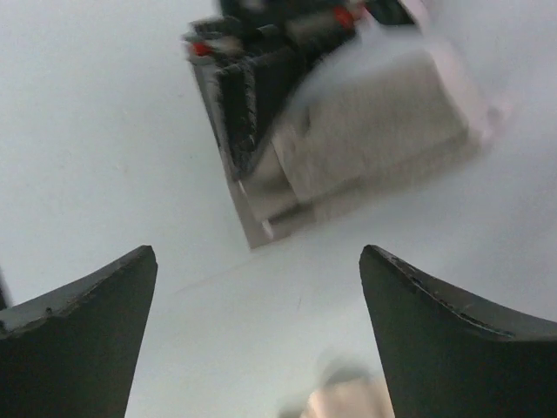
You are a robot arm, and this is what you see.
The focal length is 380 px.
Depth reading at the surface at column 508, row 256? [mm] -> 297 millimetres
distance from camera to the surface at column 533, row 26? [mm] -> 345 millimetres
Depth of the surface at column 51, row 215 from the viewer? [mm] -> 248 millimetres
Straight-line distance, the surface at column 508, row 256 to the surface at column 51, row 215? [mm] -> 338 millimetres
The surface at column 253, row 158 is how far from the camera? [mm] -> 256 millimetres
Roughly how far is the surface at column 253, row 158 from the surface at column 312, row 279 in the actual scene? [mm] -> 95 millimetres
